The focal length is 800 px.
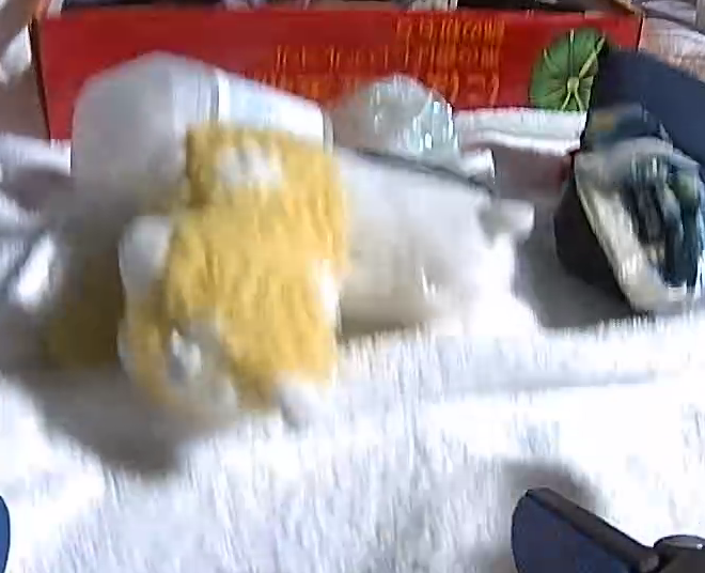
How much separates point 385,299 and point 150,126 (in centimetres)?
10.1

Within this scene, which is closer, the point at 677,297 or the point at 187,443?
the point at 187,443

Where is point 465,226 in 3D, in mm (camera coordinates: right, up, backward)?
(34, 18, -240)

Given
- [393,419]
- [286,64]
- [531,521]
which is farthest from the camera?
[286,64]

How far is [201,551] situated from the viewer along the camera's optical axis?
0.18 meters

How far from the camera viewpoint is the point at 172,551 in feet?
0.59

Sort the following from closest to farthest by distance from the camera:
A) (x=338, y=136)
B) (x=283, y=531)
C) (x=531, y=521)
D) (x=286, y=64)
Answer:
(x=531, y=521) < (x=283, y=531) < (x=338, y=136) < (x=286, y=64)

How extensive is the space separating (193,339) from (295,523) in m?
0.05

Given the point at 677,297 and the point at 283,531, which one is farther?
the point at 677,297

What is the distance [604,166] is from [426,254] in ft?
0.28

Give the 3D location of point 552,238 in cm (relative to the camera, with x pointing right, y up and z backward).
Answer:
(8.0, 1.9, -31.1)

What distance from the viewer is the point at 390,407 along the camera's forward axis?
0.22 meters

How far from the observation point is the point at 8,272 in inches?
9.48

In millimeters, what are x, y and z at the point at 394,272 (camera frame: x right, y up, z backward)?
(13, 4, -237)

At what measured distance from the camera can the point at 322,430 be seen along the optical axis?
216 mm

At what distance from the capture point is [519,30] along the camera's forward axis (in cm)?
39.7

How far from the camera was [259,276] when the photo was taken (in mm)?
190

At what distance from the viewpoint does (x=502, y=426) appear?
8.82 inches

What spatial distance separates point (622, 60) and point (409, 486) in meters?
0.23

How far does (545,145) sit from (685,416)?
0.20m

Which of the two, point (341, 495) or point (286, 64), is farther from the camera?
point (286, 64)

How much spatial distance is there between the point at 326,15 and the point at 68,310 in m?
0.21

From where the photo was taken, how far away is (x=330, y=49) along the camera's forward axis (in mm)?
384
